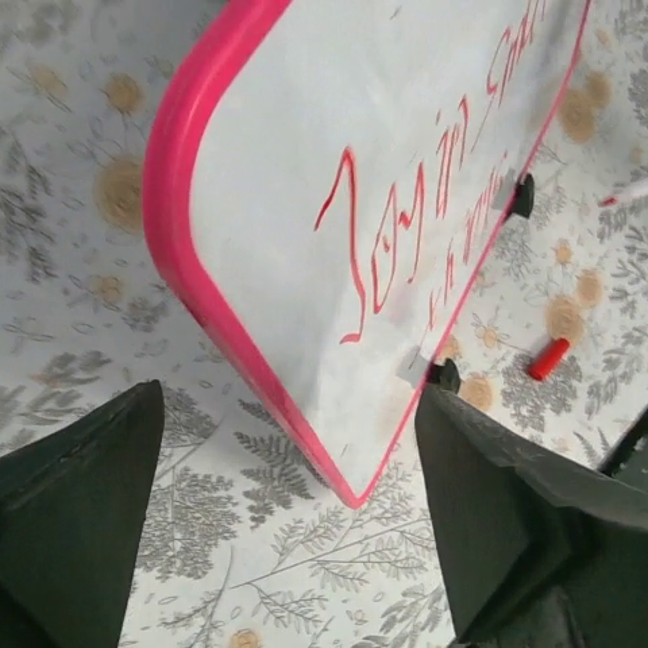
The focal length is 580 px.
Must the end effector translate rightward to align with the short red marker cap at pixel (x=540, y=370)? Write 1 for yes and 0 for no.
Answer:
1
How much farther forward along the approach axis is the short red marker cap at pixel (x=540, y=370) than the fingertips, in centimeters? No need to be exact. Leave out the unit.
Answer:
16
